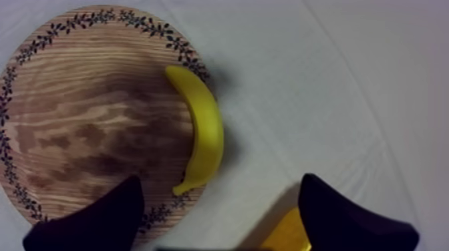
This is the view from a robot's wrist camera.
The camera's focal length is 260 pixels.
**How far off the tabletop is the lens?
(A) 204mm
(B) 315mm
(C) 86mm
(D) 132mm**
(B) 315mm

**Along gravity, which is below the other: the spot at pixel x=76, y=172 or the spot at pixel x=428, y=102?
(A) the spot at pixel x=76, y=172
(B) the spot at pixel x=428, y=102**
(A) the spot at pixel x=76, y=172

